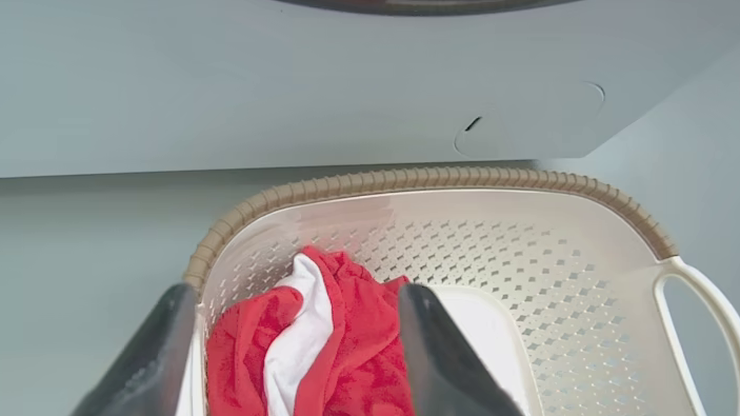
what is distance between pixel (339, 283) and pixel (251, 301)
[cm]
6.2cm

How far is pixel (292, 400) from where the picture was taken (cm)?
25.3cm

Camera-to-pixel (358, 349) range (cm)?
28.5cm

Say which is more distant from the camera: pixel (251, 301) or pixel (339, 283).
Pixel (339, 283)

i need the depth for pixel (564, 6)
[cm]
29.5cm

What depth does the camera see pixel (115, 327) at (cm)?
32.0cm

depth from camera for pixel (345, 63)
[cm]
29.8cm

